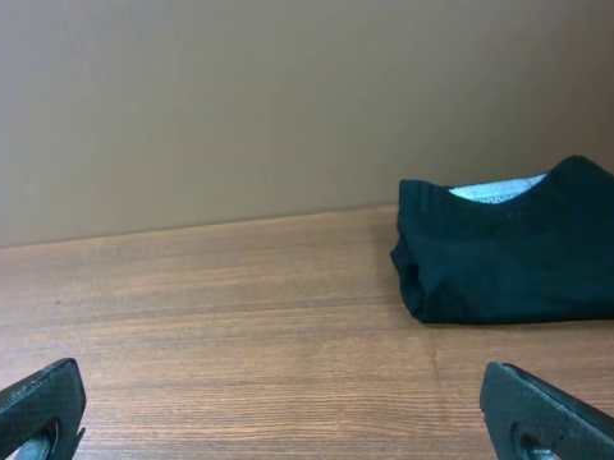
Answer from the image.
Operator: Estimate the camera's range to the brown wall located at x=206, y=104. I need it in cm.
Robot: 55.5 centimetres.
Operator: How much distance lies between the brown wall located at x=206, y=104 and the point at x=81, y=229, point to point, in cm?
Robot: 30.7 centimetres.
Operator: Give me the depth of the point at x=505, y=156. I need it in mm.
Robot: 589 millimetres.
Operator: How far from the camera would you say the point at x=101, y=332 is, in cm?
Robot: 43.3 centimetres.
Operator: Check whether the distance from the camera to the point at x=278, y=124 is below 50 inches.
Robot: Yes.
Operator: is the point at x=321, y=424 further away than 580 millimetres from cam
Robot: No.
